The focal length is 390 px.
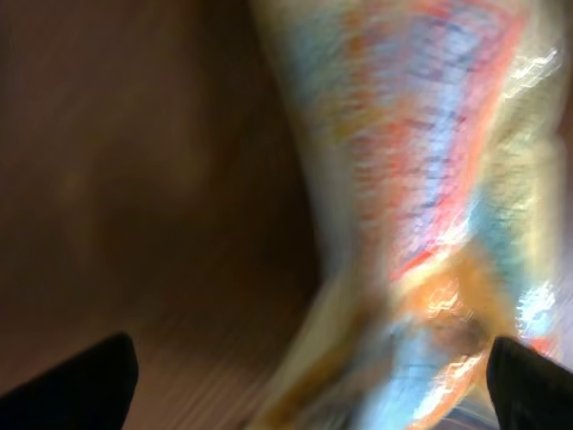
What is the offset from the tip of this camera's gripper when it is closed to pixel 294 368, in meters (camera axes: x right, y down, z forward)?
(-0.002, 0.031, 0.070)

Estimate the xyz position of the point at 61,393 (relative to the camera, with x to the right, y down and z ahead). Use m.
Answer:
(-0.040, 0.032, 0.071)

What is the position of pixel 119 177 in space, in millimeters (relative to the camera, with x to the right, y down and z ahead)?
(-69, -16, 166)

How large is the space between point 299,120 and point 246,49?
3.7 centimetres

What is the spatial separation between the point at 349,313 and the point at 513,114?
0.347ft

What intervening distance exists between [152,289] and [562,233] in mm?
182

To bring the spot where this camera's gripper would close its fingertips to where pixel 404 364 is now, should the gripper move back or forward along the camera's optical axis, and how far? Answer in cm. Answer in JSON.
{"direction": "forward", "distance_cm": 5.3}

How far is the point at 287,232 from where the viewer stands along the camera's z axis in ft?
0.548

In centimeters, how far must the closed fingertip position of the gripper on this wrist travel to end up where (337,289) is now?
6.6

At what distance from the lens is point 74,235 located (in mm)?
167

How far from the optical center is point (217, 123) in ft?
0.542

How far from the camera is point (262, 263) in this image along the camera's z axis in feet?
0.550

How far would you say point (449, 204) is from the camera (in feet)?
0.483

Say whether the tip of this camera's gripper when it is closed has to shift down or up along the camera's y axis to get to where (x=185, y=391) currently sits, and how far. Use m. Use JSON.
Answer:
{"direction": "down", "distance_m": 0.042}

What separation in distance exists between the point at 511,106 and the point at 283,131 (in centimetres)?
9.4

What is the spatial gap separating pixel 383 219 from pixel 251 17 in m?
0.101

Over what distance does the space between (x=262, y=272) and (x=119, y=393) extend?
0.083 meters

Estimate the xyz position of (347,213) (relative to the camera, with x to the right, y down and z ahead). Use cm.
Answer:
(2.5, -0.1, 15.3)

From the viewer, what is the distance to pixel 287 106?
6.46 inches

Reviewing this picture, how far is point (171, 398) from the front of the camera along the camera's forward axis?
0.170m

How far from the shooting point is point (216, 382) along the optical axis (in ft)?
0.558

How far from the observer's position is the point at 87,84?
0.165m
